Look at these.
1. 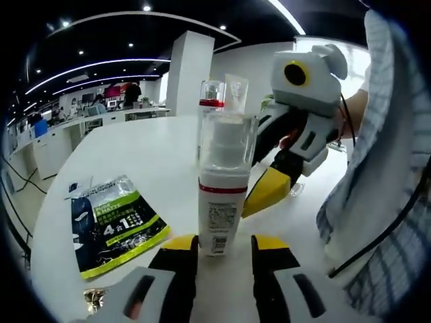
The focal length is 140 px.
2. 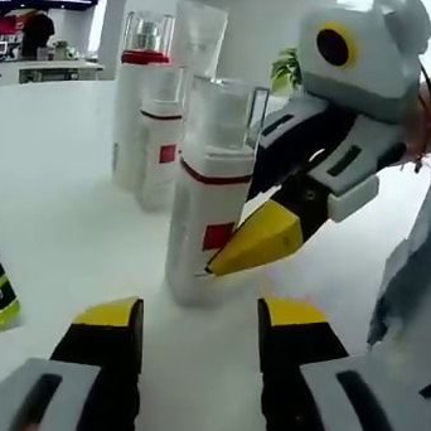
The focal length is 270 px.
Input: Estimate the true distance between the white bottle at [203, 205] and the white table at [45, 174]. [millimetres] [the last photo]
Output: 210
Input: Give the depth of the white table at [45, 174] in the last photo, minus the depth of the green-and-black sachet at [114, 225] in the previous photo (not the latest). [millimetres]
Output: 128
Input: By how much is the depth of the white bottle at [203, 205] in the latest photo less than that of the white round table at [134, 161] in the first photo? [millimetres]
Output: 157
